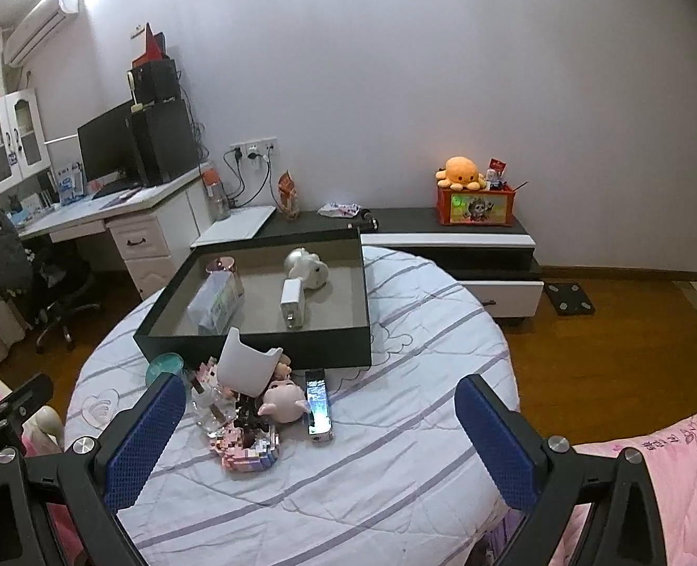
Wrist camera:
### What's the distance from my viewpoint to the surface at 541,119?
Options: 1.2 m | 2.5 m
1.2 m

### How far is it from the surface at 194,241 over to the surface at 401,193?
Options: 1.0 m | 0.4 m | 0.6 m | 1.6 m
1.0 m

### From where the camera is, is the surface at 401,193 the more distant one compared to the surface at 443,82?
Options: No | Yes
Yes

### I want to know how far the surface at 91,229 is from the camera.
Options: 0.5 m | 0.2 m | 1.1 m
1.1 m

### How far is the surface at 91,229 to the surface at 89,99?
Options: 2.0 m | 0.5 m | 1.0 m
1.0 m

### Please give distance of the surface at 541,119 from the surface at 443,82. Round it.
0.5 m.

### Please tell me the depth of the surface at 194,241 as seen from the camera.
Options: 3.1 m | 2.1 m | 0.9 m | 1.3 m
1.3 m

